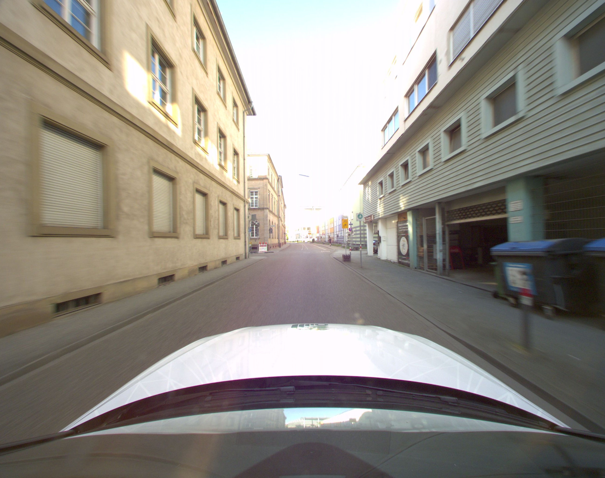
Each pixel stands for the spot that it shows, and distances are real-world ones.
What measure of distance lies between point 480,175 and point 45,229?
408 inches

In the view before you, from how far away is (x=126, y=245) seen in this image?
608 centimetres

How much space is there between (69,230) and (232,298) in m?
3.92

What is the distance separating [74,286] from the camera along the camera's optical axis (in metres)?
4.71

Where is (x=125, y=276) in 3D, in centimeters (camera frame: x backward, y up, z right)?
(-603, -102, -482)

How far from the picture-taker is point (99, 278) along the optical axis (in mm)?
5284

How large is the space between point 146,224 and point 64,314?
9.62ft

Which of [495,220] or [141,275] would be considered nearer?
[141,275]

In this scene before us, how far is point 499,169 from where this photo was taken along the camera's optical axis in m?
5.96

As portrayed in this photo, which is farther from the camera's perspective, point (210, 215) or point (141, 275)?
point (210, 215)

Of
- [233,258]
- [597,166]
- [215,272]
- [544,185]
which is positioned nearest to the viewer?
[597,166]

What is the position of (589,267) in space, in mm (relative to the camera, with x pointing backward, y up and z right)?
(-3629, -468, 4532)

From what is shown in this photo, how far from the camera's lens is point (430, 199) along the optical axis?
9359 millimetres

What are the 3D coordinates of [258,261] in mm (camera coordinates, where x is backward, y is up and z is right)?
(-17126, -1788, -3651)

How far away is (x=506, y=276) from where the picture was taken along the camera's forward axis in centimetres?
496

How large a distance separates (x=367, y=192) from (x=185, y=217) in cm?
1420

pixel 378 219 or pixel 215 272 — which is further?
pixel 378 219

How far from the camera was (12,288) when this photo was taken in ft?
12.3

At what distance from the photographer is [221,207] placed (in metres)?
13.8

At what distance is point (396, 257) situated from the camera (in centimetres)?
1449

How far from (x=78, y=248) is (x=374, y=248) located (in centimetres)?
2103

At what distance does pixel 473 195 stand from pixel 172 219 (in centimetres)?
1074

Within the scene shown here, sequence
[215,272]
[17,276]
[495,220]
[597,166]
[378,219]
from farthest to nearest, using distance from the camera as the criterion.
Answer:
[378,219], [215,272], [495,220], [597,166], [17,276]
